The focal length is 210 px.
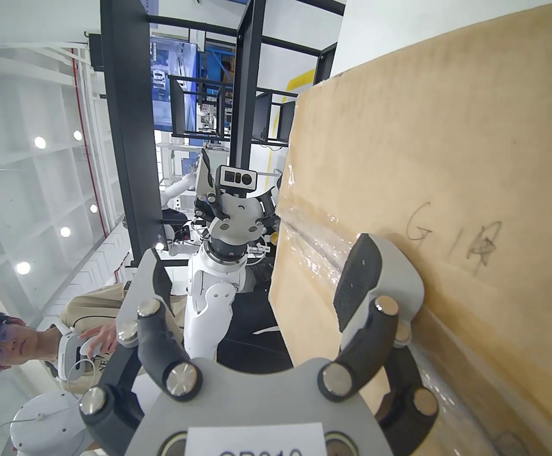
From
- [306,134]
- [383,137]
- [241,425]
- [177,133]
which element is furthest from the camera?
[177,133]

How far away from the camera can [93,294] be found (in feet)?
2.342

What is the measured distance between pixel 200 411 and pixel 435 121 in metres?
0.127

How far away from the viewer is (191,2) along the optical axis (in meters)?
2.518

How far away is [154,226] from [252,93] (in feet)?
1.896

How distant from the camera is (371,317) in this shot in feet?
0.231

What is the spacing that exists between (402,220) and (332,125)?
87 mm

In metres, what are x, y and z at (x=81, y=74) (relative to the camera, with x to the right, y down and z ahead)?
(-3.429, -2.787, 3.456)

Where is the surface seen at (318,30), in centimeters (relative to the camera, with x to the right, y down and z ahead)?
(37.7, -156.8, 155.9)

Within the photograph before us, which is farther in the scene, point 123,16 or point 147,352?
point 123,16

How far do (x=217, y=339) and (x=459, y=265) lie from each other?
0.406 m

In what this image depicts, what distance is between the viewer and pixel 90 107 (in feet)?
12.164

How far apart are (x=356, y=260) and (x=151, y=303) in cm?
8.8

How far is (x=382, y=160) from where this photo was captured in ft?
0.359

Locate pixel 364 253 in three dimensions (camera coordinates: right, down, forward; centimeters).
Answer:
(4.2, 1.2, 9.4)

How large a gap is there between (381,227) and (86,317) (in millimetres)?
913

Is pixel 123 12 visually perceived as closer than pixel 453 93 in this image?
No

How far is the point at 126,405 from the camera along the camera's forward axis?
63 millimetres

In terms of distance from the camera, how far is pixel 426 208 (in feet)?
0.289

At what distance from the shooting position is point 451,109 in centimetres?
7.5

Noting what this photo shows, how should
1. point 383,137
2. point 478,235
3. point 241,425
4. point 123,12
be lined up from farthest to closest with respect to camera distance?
point 123,12, point 383,137, point 478,235, point 241,425

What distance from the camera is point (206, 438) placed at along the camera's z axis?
46mm

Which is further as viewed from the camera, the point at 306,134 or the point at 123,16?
the point at 123,16
